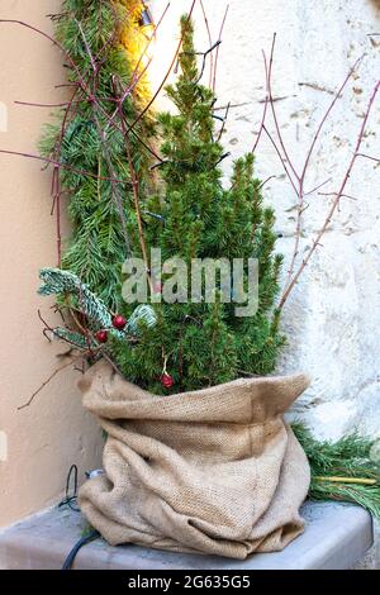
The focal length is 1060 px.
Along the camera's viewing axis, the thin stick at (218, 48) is 171 cm out.
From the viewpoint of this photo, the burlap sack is 144 cm away.
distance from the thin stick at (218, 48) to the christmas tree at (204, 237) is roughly 39 cm
